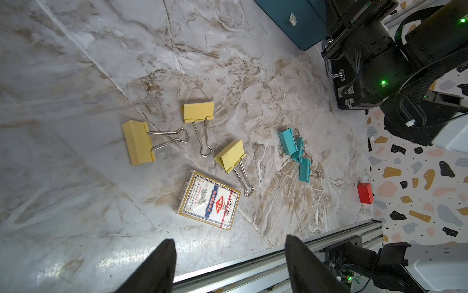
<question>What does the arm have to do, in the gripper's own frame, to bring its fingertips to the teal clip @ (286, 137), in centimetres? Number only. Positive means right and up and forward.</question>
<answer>11.9, -4.3, 25.9</answer>
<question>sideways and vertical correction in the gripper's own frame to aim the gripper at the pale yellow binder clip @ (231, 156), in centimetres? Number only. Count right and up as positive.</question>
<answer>0.2, -3.9</answer>
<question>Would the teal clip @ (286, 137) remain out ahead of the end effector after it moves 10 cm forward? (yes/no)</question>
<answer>Yes</answer>
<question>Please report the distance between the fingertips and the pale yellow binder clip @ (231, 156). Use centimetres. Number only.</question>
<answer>18.0</answer>
